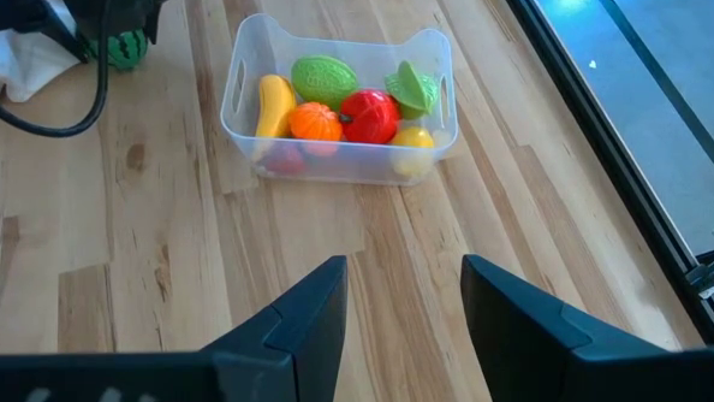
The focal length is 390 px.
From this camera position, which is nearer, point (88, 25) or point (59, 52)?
point (88, 25)

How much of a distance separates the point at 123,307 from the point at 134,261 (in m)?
0.039

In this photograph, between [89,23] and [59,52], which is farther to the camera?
[59,52]

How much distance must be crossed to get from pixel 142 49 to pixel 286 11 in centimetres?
17.7

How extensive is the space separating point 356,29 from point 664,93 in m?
1.834

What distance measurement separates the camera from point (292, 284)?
34.4 centimetres

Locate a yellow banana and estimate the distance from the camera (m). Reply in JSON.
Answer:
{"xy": [273, 101], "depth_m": 0.384}

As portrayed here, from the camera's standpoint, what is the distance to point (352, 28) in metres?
0.490

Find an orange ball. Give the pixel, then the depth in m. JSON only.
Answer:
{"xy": [316, 122], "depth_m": 0.371}

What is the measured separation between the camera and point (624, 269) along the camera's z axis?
0.374 meters

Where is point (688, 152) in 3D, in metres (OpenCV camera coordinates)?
(1.333, -0.196, 1.505)

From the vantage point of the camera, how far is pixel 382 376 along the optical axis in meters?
0.316

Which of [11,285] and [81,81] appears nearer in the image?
[11,285]

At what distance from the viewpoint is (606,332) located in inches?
2.38

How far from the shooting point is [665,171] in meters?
1.452

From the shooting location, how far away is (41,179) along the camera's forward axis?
1.214 ft

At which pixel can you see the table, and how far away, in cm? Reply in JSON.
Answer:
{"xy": [149, 228], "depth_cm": 35.7}

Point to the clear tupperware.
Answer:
(338, 101)

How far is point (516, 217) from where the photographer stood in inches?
15.31

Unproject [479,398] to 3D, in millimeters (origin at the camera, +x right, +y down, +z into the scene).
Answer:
(101, 163, 314)

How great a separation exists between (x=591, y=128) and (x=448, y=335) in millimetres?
295
